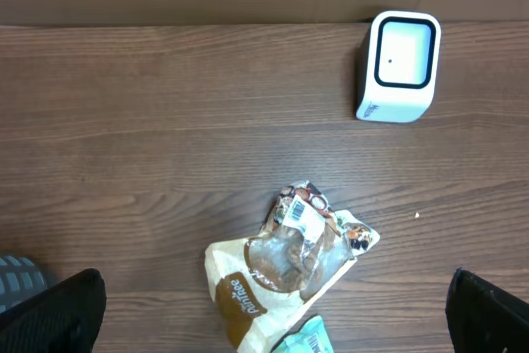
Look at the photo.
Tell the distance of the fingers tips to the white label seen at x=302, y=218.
29.1 cm
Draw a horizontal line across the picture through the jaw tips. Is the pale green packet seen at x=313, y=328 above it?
no
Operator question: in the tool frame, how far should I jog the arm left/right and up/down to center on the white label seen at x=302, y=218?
right: 3.7 cm, down: 14.3 cm
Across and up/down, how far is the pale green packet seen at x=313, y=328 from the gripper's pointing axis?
right: 5.1 cm, down: 26.7 cm
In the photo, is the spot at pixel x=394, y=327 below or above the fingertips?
below
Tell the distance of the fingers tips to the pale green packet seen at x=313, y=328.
33.7 cm
